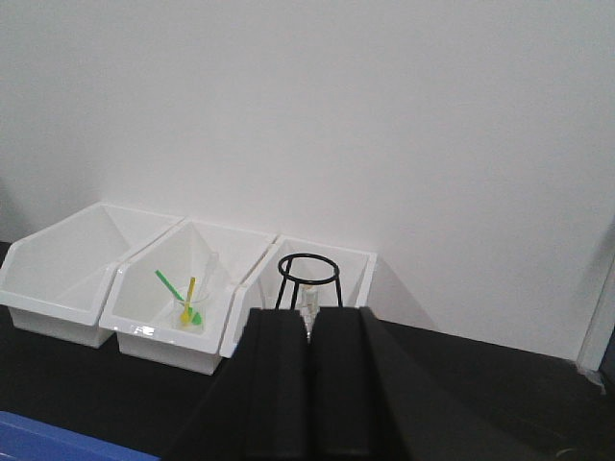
Query: Check whether the distance from the camera to point x=531, y=130 exceeds 26 centimeters. Reply YES or NO.
Result: YES
Query: Who's closer to the camera, point x=66, y=350 or point x=46, y=21?
Result: Point x=66, y=350
Query: Which one's further back, point x=574, y=135 or point x=454, y=445?
Result: Point x=574, y=135
Query: Now find how far point x=66, y=350 is from point x=46, y=21. In centimetres, please.
Result: About 48.8 centimeters
Query: Point x=592, y=200 is how far from the camera? In centimetres, please.
Result: About 64.1 centimeters
